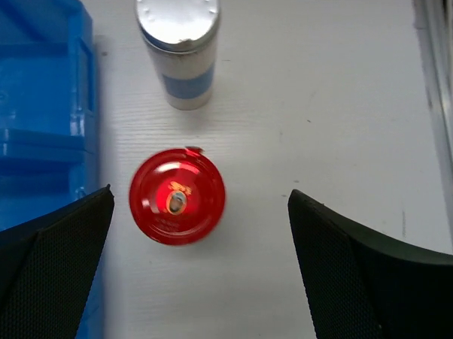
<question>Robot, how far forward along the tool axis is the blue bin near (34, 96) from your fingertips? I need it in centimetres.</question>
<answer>The axial distance from the jaws to the blue bin near (34, 96) is 18.8 cm.</answer>
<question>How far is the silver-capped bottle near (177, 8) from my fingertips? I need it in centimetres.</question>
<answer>From the fingertips, the distance to the silver-capped bottle near (177, 8) comes to 13.1 cm.</answer>
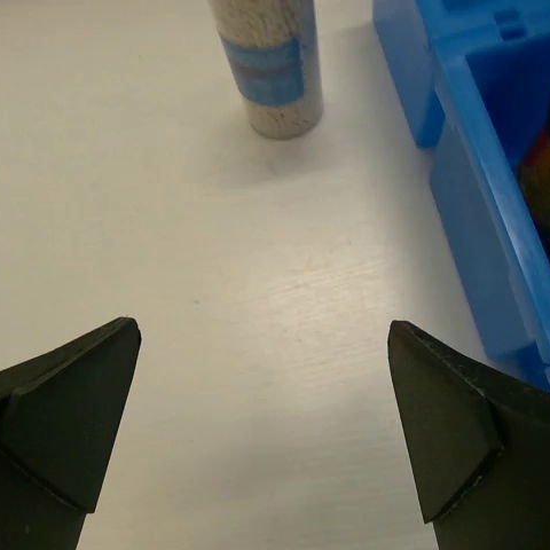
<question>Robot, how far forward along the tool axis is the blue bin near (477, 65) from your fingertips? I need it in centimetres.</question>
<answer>The axial distance from the jaws to the blue bin near (477, 65) is 13.3 cm.</answer>
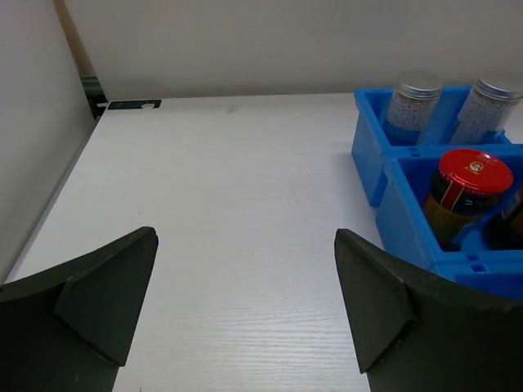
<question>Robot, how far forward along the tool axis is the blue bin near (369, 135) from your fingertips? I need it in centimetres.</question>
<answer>The axial distance from the jaws to the blue bin near (369, 135) is 27.5 cm.</answer>
